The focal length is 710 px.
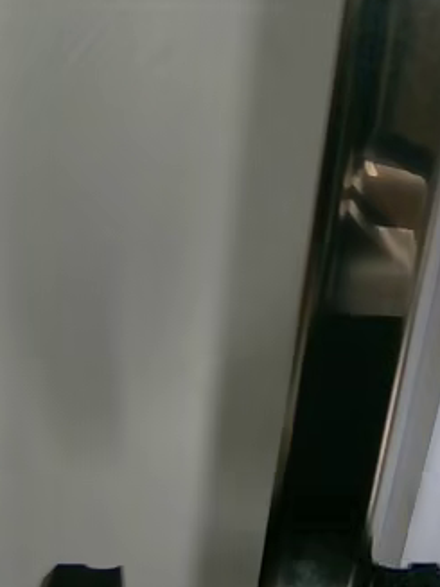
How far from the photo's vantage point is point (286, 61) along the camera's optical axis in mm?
92

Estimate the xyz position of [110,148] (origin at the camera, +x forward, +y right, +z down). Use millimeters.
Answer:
(100, -15, -21)

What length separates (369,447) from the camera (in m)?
0.078

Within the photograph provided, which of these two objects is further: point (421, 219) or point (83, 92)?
point (83, 92)

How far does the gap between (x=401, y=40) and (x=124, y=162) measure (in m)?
0.048

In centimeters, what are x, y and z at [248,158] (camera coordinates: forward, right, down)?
(9.8, 0.4, -1.9)

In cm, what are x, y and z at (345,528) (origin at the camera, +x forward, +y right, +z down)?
(8.2, 1.4, 2.7)

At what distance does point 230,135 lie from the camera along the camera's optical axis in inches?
3.81

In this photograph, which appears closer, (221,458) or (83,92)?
(83,92)

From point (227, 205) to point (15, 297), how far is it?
0.036 meters

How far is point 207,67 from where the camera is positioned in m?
0.094

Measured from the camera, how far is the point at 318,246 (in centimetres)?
7.1

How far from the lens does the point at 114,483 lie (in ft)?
0.402

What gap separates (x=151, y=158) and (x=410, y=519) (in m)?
0.071

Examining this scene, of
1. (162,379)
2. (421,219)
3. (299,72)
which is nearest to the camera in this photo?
(421,219)

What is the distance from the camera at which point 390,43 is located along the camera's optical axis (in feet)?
0.208

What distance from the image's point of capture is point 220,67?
0.093 meters

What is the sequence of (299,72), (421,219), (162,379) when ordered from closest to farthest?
(421,219)
(299,72)
(162,379)

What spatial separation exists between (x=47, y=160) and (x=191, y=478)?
0.186ft

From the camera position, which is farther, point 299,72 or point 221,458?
point 221,458

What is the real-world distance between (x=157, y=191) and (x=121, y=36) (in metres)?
0.022

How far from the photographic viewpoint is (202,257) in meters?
0.105

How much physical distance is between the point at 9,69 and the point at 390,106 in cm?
5.7
